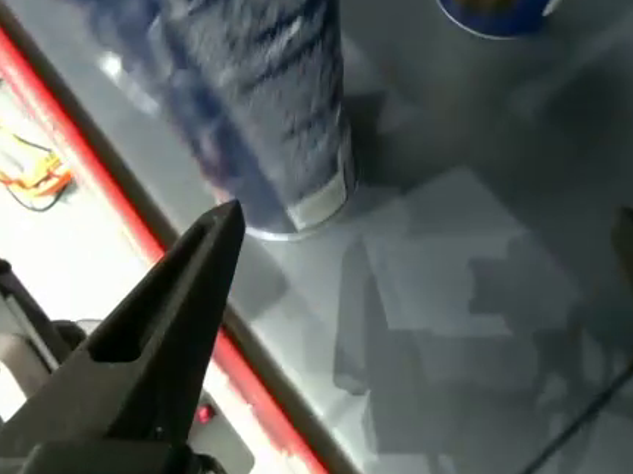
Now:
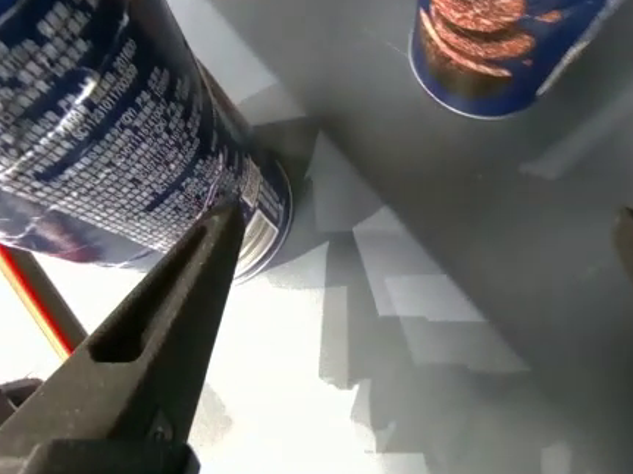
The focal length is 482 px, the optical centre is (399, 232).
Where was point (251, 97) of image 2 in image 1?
hidden
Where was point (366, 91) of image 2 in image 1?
[415, 71]
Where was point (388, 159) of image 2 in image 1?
[435, 127]
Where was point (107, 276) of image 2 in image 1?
hidden
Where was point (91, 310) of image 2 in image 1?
hidden
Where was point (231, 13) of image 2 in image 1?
hidden
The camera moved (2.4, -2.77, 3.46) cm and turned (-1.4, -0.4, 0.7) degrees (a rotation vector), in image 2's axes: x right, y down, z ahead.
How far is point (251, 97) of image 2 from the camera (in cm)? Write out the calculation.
Match in image 1: hidden, so can't triangulate
Depth ≈ 21.4 cm
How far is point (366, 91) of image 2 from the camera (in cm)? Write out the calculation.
Match in image 1: (415, 71)
Lens distortion: small
Without the rotation = (415, 71) rotated by (1.4, 0.4, -0.7) degrees = (416, 58)
Shift in x = 416 - 366 = 50 px
Pixels from centre = 416 - 399 = 17 px
Depth = (focal length * move right - pixels from centre * move ahead) / shift = (482 * 2.4 - 17 * 3.46) / 50 = (1156.8 - 58.82) / 50 = 1097.98 / 50 = 22.0 cm
